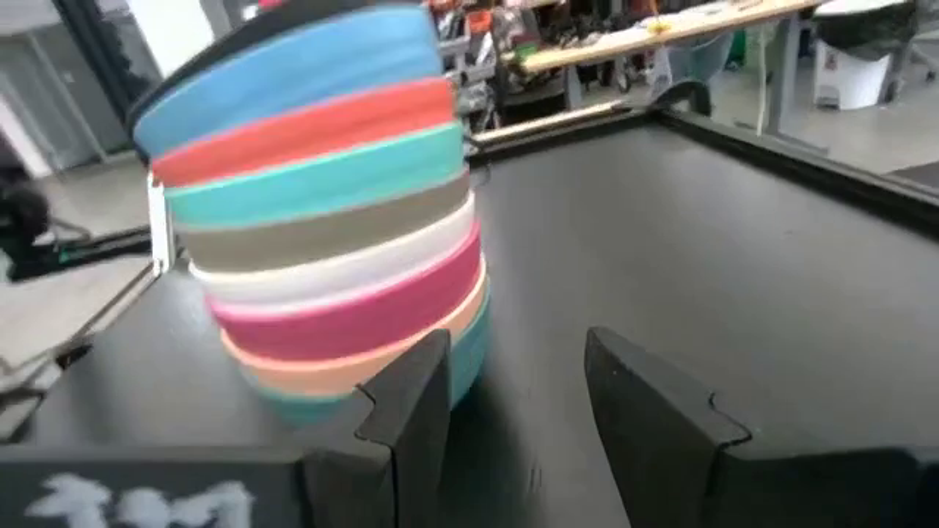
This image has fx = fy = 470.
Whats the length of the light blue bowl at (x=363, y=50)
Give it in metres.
0.120 metres
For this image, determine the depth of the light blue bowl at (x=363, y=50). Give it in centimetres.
17.1 centimetres
